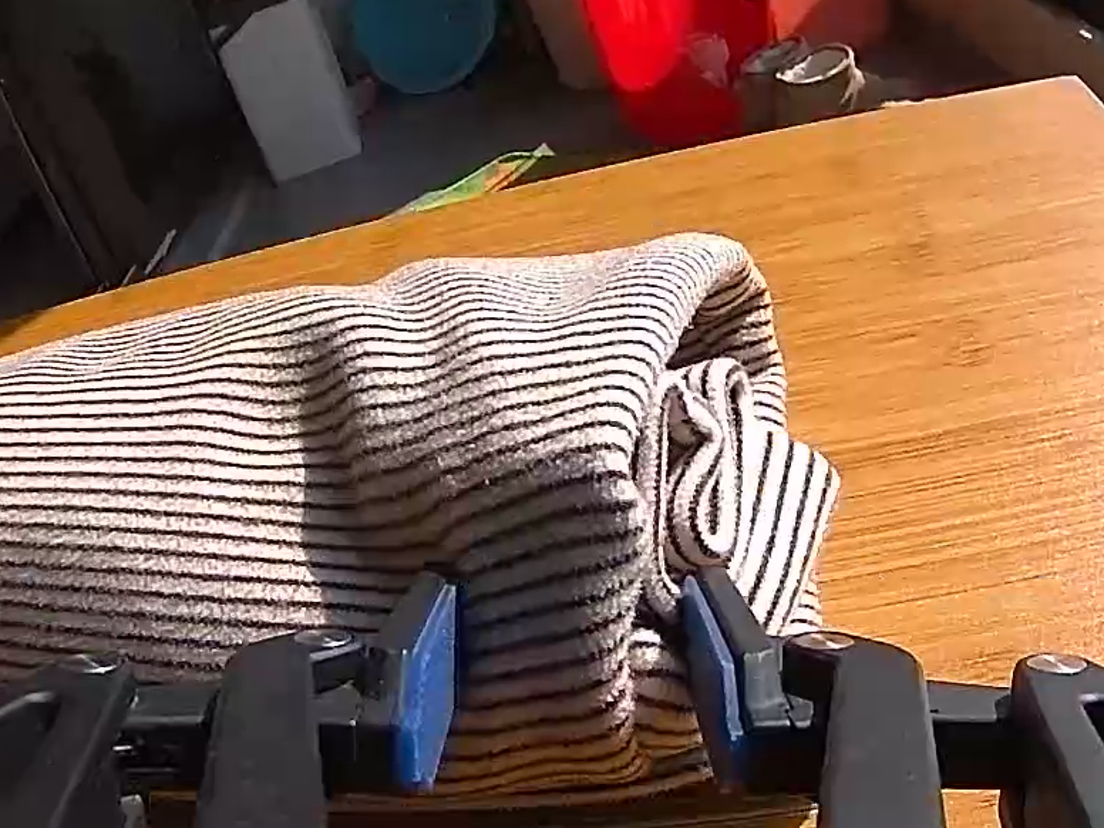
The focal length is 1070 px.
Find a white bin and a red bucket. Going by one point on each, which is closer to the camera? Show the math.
White bin: at (285, 71), depth: about 200.5 cm
Red bucket: at (669, 22), depth: about 155.6 cm
Depths: 155.6 < 200.5
Closer: red bucket
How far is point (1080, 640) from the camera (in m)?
0.172
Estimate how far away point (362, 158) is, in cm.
209.0
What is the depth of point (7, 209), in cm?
231.6
